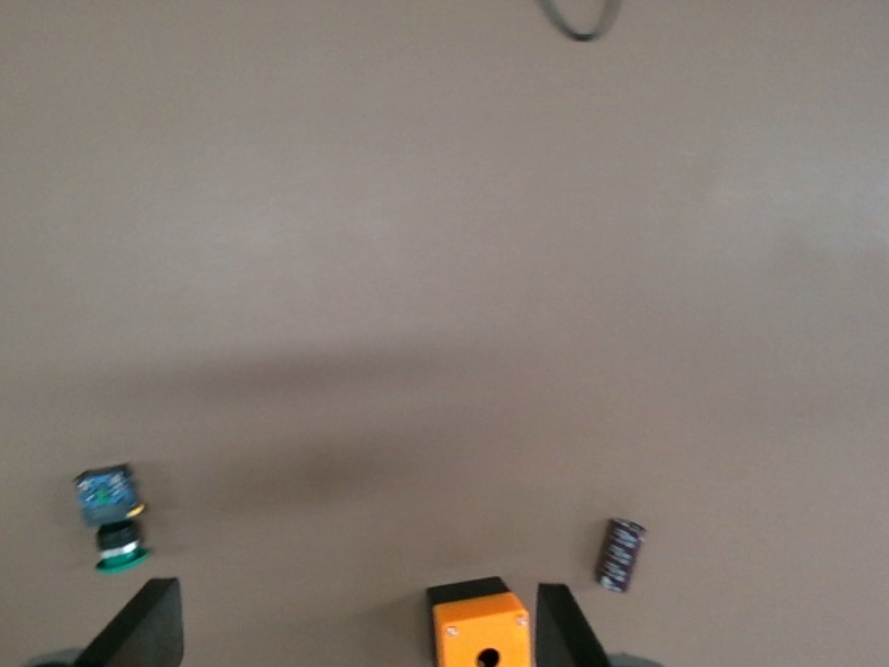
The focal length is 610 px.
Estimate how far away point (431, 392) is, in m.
0.520
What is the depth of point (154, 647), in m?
0.134
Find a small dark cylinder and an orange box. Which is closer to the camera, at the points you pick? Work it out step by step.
Small dark cylinder: at (619, 555), depth ≈ 55.3 cm
Orange box: at (482, 644), depth ≈ 49.5 cm
Compare the depths: 49.5 < 55.3
Closer to the camera: orange box
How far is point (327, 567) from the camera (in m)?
0.527
